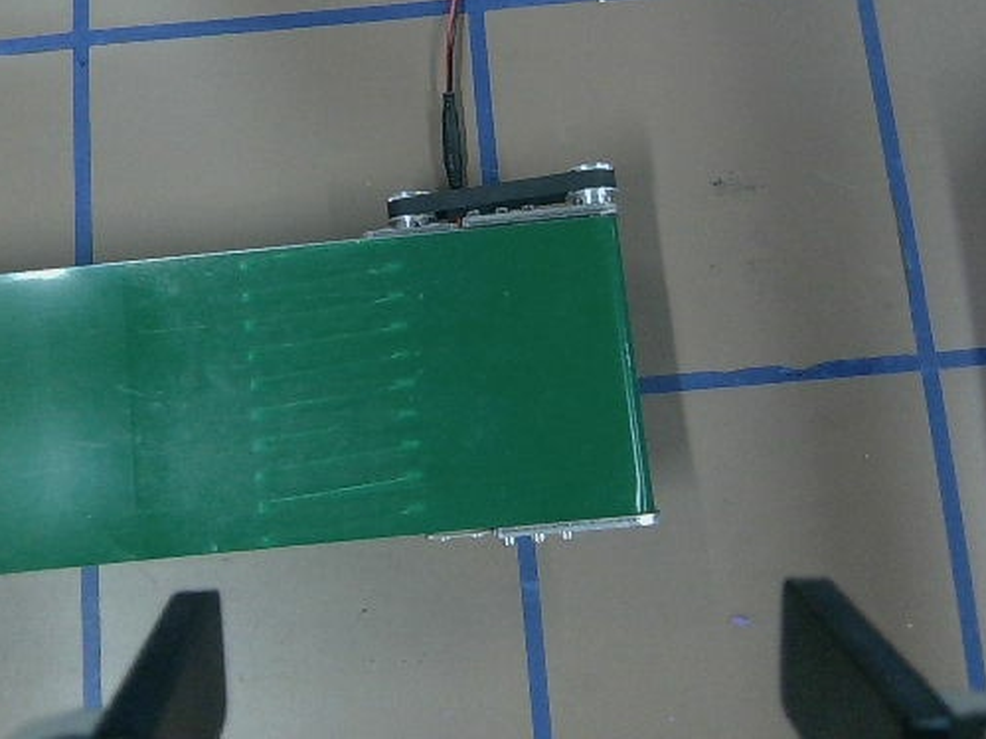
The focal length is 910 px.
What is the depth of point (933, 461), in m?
0.51
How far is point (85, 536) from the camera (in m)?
0.44
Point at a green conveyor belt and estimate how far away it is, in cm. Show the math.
Pixel: (411, 384)
Edges: (196, 258), (222, 549)
Size in pixels = √((222 - 196)² + (549 - 258)²) = 292 px
Physical size ≈ 14.2 cm
Depth = focal length × physical size / size in pixels = 910 × 14.2 / 292 = 44.3 cm
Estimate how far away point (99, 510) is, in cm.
43.8
